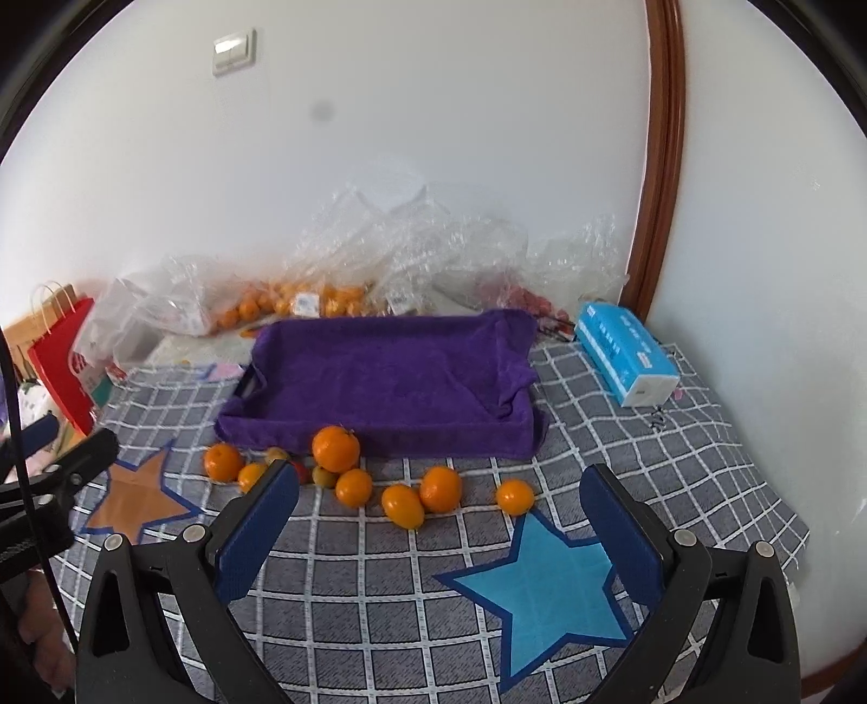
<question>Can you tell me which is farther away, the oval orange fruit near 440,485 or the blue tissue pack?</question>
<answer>blue tissue pack</answer>
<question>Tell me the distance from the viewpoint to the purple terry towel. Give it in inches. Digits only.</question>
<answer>15.5</answer>
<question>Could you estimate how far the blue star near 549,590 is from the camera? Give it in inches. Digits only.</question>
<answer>8.2</answer>
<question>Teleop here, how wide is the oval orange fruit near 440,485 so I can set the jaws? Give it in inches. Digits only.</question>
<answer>1.3</answer>
